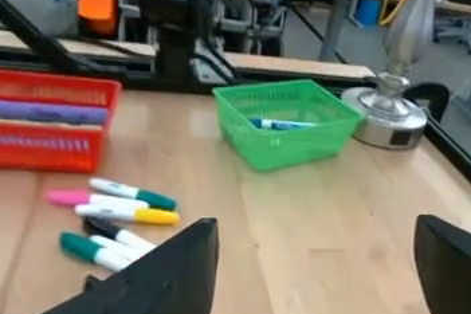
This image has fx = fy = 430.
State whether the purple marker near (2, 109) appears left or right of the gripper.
left
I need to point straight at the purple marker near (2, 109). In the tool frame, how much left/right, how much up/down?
left: 28.8 centimeters, down: 5.2 centimeters
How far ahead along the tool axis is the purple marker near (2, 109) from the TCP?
around 33.6 centimeters
